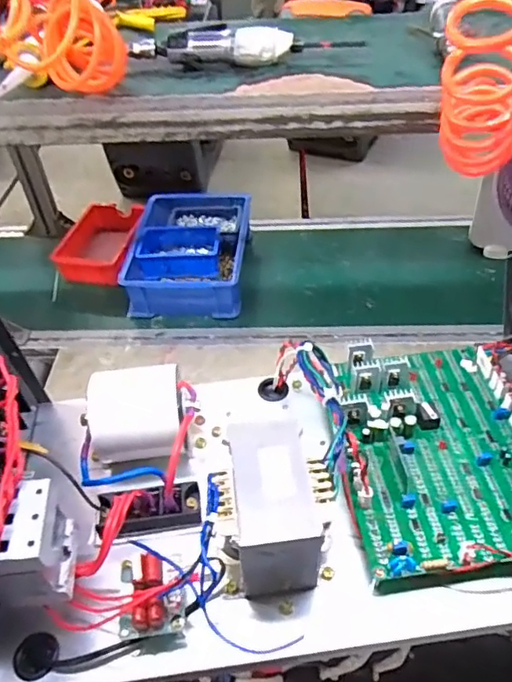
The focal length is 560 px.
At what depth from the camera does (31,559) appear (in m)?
0.33

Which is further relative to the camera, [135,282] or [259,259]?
[259,259]

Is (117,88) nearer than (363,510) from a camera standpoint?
No

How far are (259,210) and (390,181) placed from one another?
0.38 meters

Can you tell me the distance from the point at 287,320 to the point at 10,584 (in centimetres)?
71.1

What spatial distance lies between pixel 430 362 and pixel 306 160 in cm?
100.5

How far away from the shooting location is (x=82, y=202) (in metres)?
1.31

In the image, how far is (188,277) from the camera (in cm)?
103.5

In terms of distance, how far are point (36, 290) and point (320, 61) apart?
0.83m

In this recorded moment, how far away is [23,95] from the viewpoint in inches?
29.18

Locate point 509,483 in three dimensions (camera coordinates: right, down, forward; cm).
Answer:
(20.0, 11.2, 43.7)

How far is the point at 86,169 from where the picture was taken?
1.36 meters

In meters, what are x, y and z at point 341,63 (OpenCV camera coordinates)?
(0.113, -0.364, 0.741)

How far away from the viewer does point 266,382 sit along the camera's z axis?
21.67 inches

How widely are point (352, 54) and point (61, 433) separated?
0.59m

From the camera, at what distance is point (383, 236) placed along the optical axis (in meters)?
1.12

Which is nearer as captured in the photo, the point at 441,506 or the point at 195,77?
the point at 441,506

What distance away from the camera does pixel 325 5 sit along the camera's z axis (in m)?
1.23

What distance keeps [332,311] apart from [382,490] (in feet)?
1.94

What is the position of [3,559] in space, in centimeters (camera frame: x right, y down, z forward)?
(-15.2, 13.1, 33.5)

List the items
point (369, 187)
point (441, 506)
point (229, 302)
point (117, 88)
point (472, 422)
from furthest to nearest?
point (369, 187) → point (229, 302) → point (117, 88) → point (472, 422) → point (441, 506)

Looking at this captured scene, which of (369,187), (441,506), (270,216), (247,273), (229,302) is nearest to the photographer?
(441,506)

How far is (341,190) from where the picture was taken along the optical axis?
1329mm
